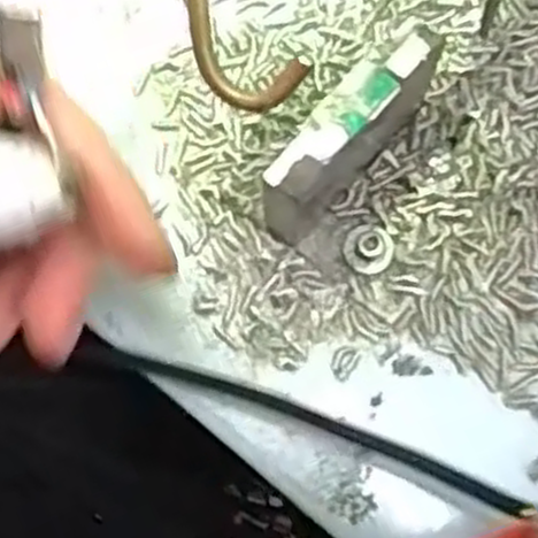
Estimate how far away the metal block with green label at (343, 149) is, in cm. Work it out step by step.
Endpoints: (440, 35), (268, 231)
Physical size ≈ 6.0 cm
Apparent size = √((440 − 268)² + (231 − 35)²) = 261 px
Focal length ≈ 910 px
Depth = focal length × physical size ÷ apparent size = 910 × 6.0 ÷ 261 = 20.9 cm
